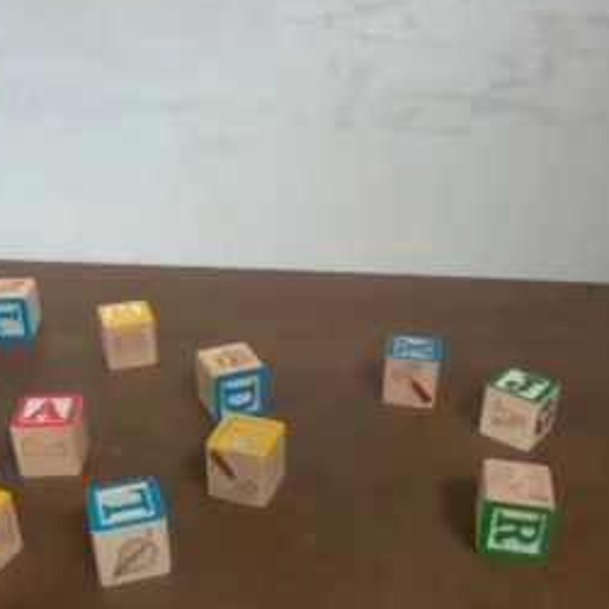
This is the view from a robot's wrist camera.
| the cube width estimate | 4 centimetres |
